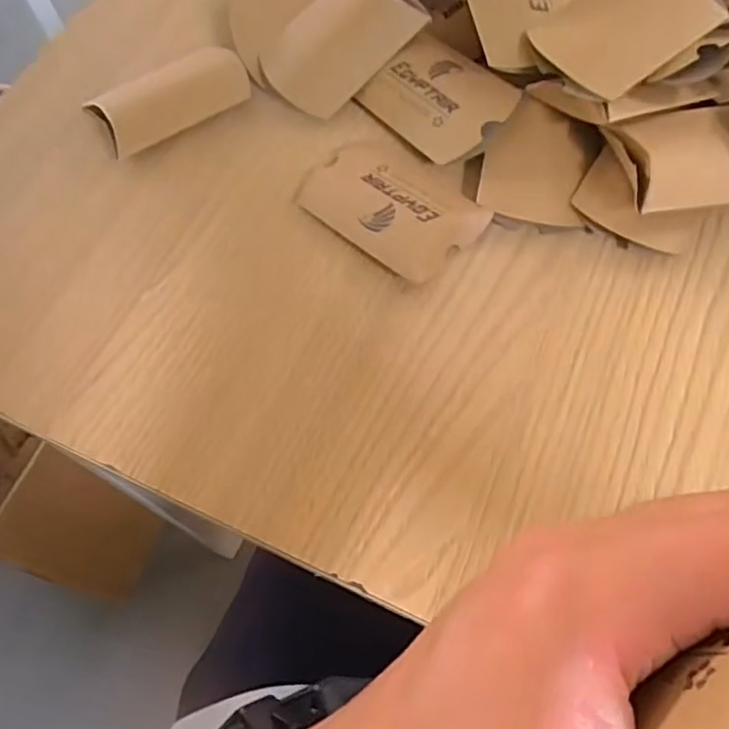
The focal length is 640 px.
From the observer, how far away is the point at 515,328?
0.992 feet

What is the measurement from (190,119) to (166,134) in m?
0.017

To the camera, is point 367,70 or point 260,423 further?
point 367,70

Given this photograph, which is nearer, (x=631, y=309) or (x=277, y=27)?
(x=631, y=309)

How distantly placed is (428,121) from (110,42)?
20.7 cm

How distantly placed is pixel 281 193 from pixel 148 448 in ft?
0.484

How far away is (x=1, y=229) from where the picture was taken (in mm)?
332

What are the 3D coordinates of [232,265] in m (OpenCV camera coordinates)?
(-0.067, -0.050, 0.325)

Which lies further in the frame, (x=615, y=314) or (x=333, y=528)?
(x=615, y=314)

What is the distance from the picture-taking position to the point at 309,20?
0.360 m

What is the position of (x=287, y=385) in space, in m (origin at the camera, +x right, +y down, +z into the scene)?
(-0.035, 0.010, 0.294)

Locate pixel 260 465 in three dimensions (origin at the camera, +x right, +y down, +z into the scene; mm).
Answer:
(-45, 43, 276)

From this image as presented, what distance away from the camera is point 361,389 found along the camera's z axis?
0.291 meters

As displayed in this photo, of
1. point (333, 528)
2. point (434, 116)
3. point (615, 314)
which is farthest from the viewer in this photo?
point (434, 116)

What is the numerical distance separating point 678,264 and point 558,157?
0.079 meters

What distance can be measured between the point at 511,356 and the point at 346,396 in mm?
79

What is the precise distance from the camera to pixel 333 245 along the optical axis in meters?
0.323

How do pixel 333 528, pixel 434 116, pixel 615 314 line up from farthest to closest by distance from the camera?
pixel 434 116
pixel 615 314
pixel 333 528

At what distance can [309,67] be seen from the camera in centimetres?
35.6

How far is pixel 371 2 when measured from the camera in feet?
1.152

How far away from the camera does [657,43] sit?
31.1cm

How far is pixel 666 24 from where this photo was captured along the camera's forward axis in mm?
312

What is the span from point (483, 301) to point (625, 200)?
0.289ft
